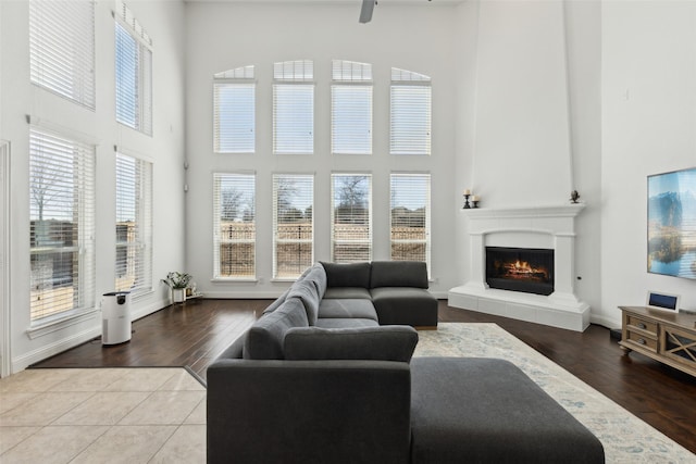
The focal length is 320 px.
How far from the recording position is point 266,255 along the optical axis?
635cm

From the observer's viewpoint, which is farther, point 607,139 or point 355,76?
point 355,76

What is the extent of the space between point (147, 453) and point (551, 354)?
3819 mm

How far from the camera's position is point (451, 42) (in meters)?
6.29

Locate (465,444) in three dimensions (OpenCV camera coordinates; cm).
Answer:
(52, 94, 142)

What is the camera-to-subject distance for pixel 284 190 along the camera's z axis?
252 inches

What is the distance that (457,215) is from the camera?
6305 mm

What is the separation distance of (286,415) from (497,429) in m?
0.97

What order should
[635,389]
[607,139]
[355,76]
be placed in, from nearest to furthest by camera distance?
[635,389] < [607,139] < [355,76]

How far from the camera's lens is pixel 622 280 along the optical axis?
13.8ft

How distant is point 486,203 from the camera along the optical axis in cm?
565

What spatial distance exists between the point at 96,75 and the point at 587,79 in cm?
666

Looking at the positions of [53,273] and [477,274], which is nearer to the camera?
[53,273]

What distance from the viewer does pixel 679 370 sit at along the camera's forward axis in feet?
9.68

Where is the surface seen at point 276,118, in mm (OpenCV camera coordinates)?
(-1413, -2243, 6367)

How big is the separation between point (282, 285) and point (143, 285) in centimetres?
234

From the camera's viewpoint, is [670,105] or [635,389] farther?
[670,105]

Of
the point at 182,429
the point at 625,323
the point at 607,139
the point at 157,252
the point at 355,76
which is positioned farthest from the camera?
the point at 355,76

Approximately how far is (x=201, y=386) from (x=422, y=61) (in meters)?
6.48

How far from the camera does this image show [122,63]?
4.62m

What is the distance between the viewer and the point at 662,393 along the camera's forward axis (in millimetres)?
2688

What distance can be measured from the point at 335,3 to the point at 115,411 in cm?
705

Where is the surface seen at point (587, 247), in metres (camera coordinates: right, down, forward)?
(3.46, 0.22, 4.63)
